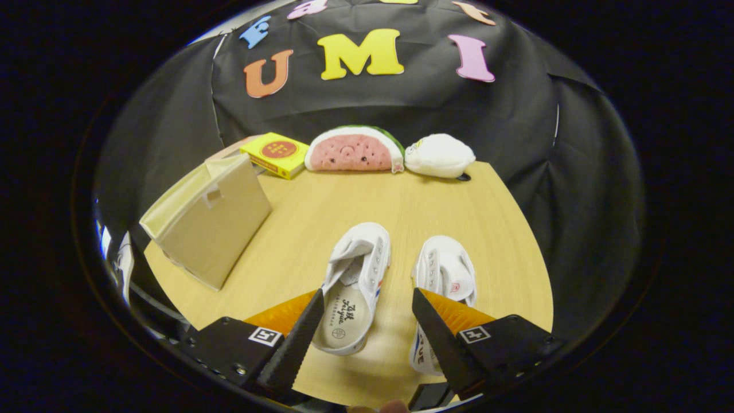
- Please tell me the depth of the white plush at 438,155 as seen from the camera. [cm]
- That's 42.9 cm.
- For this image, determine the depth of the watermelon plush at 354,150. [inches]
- The watermelon plush at 354,150 sits about 18.7 in away.
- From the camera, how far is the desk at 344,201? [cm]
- Roughly 41.8 cm from the viewpoint.
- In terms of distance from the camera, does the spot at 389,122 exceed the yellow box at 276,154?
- yes
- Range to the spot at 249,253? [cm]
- The depth is 28.2 cm.
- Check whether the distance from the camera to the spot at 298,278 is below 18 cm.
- no
